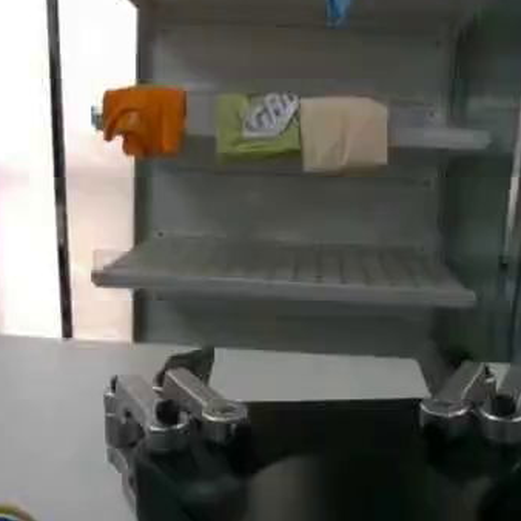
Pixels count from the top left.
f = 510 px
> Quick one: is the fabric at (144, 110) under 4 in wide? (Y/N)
N
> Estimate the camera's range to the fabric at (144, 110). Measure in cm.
112 cm
